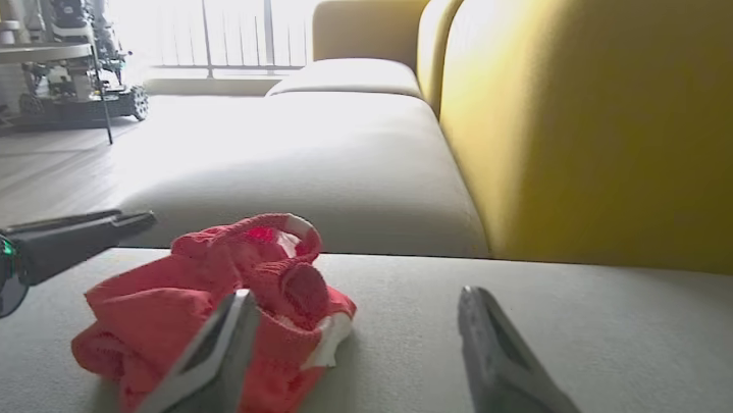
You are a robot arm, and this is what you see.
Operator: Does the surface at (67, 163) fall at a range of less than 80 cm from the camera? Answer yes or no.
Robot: No
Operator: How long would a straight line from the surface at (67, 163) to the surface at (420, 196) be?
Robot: That's roughly 181.2 cm.
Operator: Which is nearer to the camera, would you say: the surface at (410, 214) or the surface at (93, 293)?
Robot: The surface at (93, 293) sits closer.
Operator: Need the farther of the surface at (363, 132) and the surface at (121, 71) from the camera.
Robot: My answer is the surface at (121, 71).
